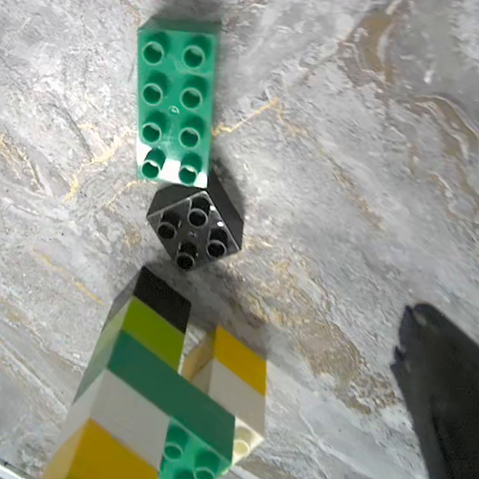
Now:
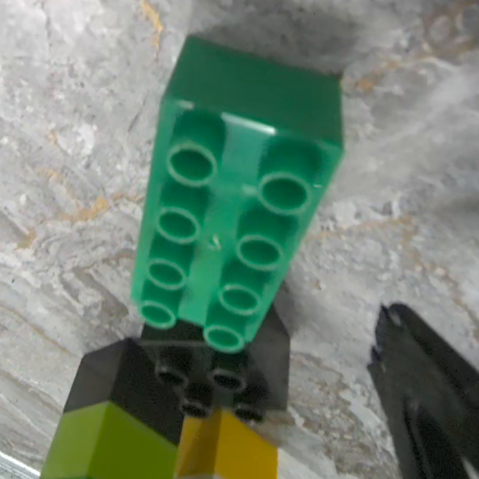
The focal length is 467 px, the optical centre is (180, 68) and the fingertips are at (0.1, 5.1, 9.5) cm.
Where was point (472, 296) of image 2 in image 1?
[326, 146]
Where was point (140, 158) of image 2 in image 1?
[136, 99]
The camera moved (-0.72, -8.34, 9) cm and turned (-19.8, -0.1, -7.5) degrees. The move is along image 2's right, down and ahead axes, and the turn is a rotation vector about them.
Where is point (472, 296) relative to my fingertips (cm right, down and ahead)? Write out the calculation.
Match in image 1: (326, 146)
Lens distortion: small
Corrected for the turn = (326, 146) rotated by (19.8, 0.1, 7.5) degrees = (325, 2)
Disparity in y = 2 - 296 = -294 px
Pixels from centre = 2 - 68 = -66 px
Depth = (focal length × move down - pixels from centre × move ahead) / disparity = (467 × (-8.34) - (-66) × 9) / (-294) = (-3894.78 - (-594)) / (-294) = -3300.78 / (-294) = 11.2 cm
Right of the camera ≈ 7.0 cm
Down from the camera ≈ 5.1 cm
From the fingertips = (right, down, depth) - fingertips = (7.0, 5.1, 11.2) - (0.1, 5.1, 9.5) = (6.9, 0.0, 1.7) cm
Would closing now pinch that exact spot? no
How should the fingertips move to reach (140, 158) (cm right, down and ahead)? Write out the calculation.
Match in image 1: (136, 99)
Lens distortion: small
Corrected for the turn = (136, 99) rotated by (19.8, 0.1, 7.5) degrees = (142, -72)
Disparity in y = -72 - 158 = -230 px
Pixels from centre = -72 - 68 = -140 px
Depth = (focal length × move down - pixels from centre × move ahead) / disparity = (467 × (-8.34) - (-140) × 9) / (-230) = (-3894.78 - (-1260)) / (-230) = -2634.78 / (-230) = 11.5 cm
Right of the camera = (x - centre x) × depth / focal length = (140 - 180) × 11.5 / 467 = -1.0 cm
Down from the camera = (y - centre y) × depth / focal length = (158 - 68) × 11.5 / 467 = 2.2 cm
From the fingertips = (right, down, depth) - fingertips = (-1.0, 2.2, 11.5) - (0.1, 5.1, 9.5) = (-1.1, -2.9, 2.0) cm
Would closing now pinch that exact spot? no
